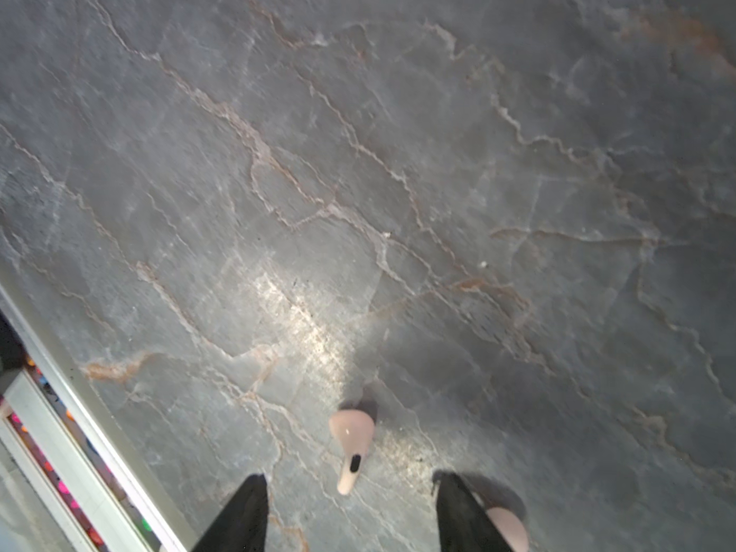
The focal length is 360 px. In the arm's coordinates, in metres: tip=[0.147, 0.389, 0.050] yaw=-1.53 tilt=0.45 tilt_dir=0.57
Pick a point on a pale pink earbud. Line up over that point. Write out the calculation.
Pale pink earbud: pixel (516, 531)
Where the gripper would land: (374, 435)
Gap right in the image ≈ 0.049 m
Gap up in the image ≈ -0.025 m
Image right, in the arm's axes = (cos(yaw), sin(yaw)) = (cos(-1.53), sin(-1.53)) = (0.041, -0.999)
Image up, in the arm's axes = (-sin(yaw), cos(yaw)) = (0.999, 0.041)
Move = gap right × image right + gap up × image up = 0.049 × (0.041, -0.999) + (-0.025) × (0.999, 0.041) = (-0.023, -0.050) m
Target = tip + move = (0.147, 0.389) + (-0.023, -0.050) = (0.124, 0.339) m
Length of the move = √((-0.023)² + (-0.050)²) = 0.055 m
Lined up before the move (within 0.02 m)? 0.055 ≥ 0.02, so no
